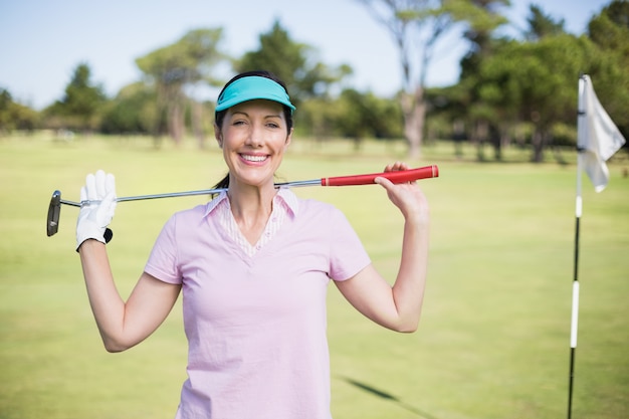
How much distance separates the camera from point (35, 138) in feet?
146

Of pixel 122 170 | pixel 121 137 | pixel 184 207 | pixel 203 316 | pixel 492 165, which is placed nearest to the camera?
pixel 203 316

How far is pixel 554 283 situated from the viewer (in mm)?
8055

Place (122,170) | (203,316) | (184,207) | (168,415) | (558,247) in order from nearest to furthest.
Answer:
1. (203,316)
2. (168,415)
3. (558,247)
4. (184,207)
5. (122,170)

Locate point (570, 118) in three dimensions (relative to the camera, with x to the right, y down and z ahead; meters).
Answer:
(13.88, -4.96, 35.66)

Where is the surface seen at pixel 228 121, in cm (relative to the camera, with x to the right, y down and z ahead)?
(-22, -23, 170)

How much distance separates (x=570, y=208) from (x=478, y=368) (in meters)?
12.1

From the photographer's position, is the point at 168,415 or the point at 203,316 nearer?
the point at 203,316

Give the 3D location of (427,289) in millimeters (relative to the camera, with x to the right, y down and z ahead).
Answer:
(1304, 927, 7578)

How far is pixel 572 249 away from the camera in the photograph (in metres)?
10.6

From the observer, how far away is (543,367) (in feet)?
16.4

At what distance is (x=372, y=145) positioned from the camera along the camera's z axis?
7531 cm

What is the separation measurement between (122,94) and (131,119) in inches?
170

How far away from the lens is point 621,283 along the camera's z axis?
7914mm

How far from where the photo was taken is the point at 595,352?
5336mm

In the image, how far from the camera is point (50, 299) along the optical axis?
280 inches

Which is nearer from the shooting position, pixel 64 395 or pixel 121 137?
pixel 64 395

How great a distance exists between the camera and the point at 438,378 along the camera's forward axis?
4.67m

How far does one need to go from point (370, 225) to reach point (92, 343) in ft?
27.4

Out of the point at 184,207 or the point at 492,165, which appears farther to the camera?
the point at 492,165

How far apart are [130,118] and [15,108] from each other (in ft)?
148

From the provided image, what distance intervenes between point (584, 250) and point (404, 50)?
3160cm

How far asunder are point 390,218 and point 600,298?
7.26 m
